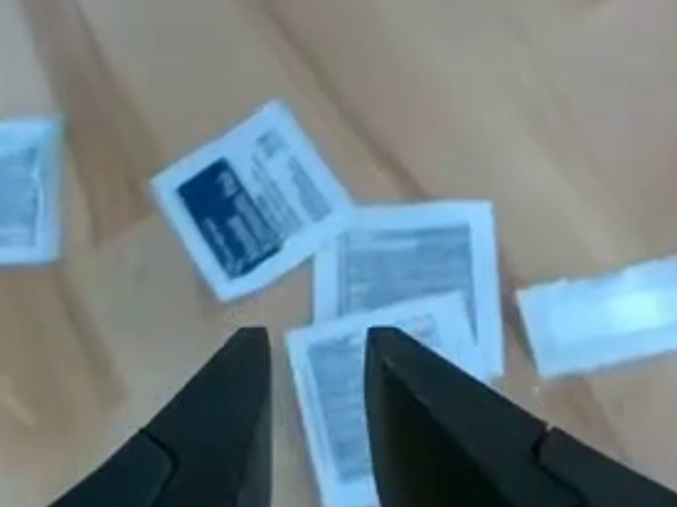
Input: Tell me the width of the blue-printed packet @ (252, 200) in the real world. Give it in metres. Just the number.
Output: 0.049
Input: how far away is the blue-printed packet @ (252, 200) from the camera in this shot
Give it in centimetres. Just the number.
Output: 24.3
